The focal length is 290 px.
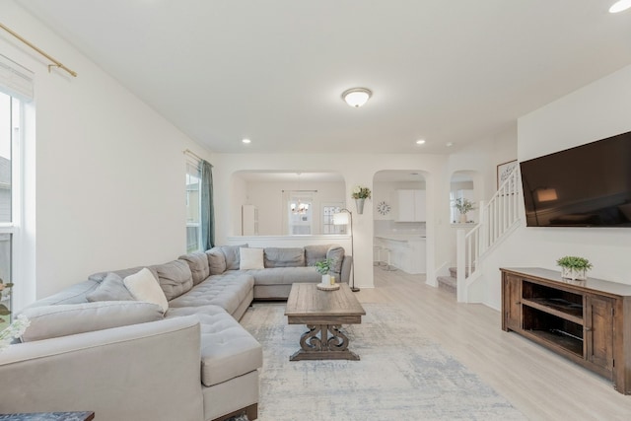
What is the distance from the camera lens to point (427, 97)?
121 inches

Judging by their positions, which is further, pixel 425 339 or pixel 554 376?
pixel 425 339

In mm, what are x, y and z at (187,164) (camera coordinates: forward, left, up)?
(4535, 2016, 732)

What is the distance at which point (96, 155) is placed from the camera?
246 centimetres

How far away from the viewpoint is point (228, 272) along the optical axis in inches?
181

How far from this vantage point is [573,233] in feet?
9.97

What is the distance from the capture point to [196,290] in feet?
11.2

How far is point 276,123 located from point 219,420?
3.28 m

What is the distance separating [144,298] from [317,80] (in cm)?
241

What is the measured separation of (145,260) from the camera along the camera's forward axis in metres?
3.18

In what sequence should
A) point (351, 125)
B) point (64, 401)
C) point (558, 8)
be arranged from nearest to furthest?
point (64, 401) → point (558, 8) → point (351, 125)

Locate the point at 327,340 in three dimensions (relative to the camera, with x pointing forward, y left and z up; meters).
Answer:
(2.73, -0.12, -1.24)

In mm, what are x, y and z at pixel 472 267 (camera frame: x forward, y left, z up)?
(5363, -2936, -1068)

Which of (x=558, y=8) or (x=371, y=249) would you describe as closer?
(x=558, y=8)

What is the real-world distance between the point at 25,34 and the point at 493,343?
15.1ft

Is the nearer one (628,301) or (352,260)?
(628,301)

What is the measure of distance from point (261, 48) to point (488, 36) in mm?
1663

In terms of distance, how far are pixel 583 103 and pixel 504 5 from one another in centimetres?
196

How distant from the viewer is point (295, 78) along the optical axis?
2.67 meters

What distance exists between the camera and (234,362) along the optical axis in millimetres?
1733

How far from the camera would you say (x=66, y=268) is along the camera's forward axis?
215cm

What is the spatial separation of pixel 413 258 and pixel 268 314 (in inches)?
168

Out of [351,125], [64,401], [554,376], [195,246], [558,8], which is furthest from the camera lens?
[195,246]
